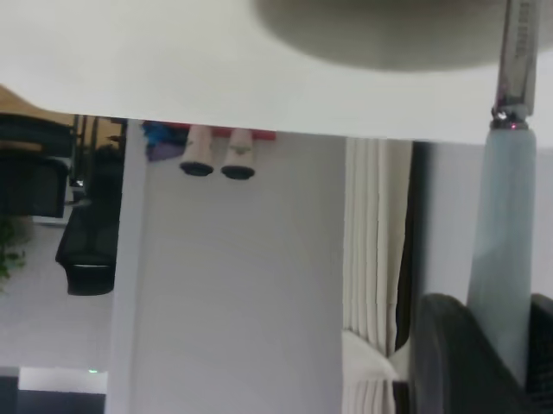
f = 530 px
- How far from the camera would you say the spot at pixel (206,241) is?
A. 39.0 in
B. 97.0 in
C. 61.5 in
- C
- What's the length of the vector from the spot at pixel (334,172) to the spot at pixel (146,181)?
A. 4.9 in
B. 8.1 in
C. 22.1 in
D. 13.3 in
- C
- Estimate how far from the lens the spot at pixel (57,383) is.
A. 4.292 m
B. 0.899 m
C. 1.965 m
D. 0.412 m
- A
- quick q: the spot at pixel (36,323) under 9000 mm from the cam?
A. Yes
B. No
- A
